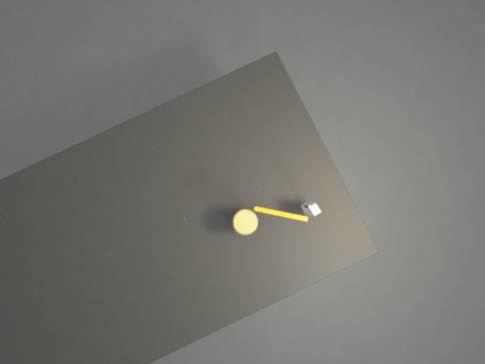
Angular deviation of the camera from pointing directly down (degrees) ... 5
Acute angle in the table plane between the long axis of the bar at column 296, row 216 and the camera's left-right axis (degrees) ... 11
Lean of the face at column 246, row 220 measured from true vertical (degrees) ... 90
